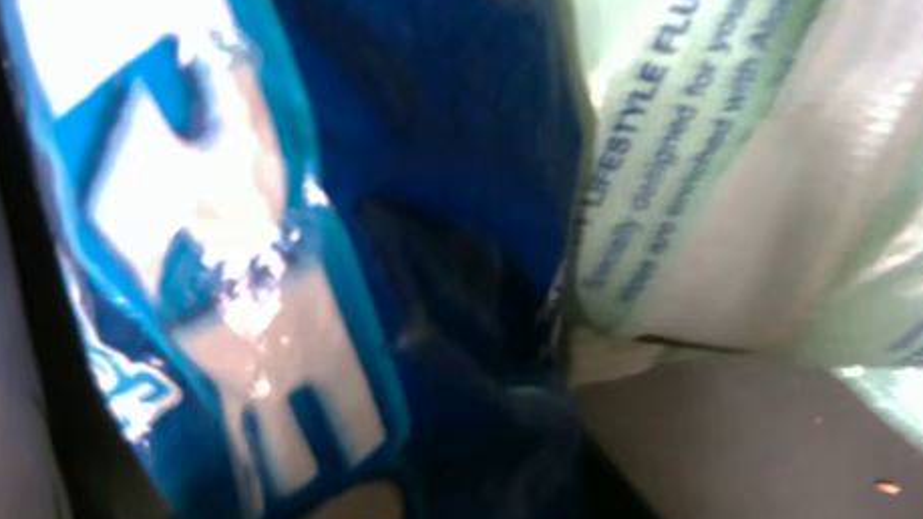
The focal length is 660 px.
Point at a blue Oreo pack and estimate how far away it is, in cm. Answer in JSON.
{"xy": [310, 294], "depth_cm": 5.5}
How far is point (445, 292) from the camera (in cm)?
6.1
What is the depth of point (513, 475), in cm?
6.7
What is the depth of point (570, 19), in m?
0.067
